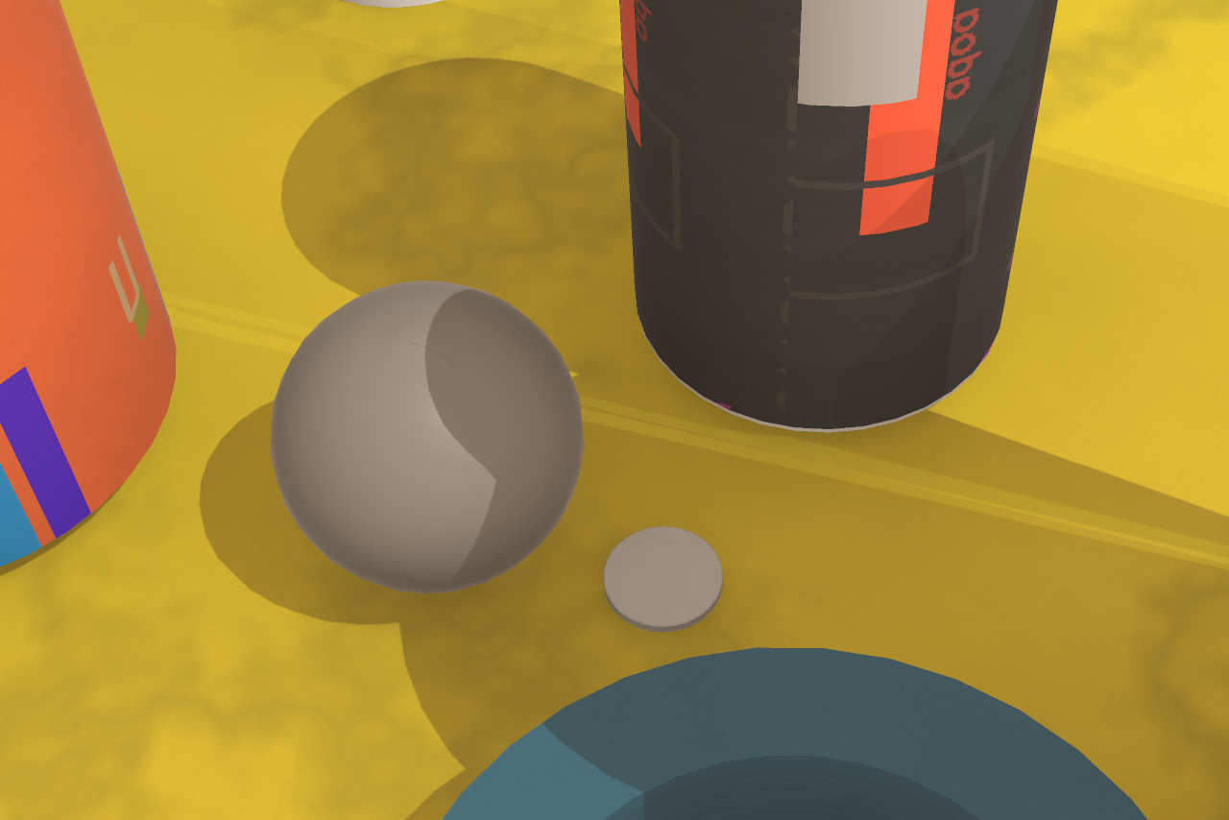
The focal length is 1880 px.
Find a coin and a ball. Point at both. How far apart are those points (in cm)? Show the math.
Coin: pixel (662, 579), depth: about 30.5 cm
Ball: pixel (426, 437), depth: about 27.2 cm
Gap in the image plane: about 4.2 cm
Depth gap = 30.5 - 27.2 = 3.3 cm
Straight-line distance = sqrt(gap in the image plane^2 + depth gap^2) = sqrt(4.2^2 + 3.3^2) = 5.3 cm
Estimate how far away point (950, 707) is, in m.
0.263
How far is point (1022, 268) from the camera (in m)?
0.346
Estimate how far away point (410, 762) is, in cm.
28.8
